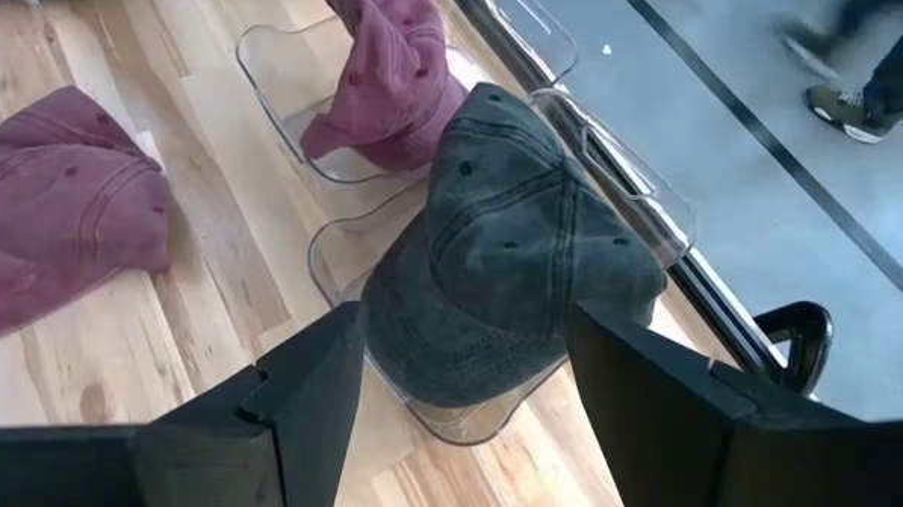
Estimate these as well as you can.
**Which of the two gets the larger horizontal pixel coordinate, the grey hat located at (518, 247) or the maroon hat located at (53, 203)?**
the grey hat

**Which way must the camera pan, left or right, for the maroon hat located at (53, 203) to leave the frame without ever passing the middle?**
right

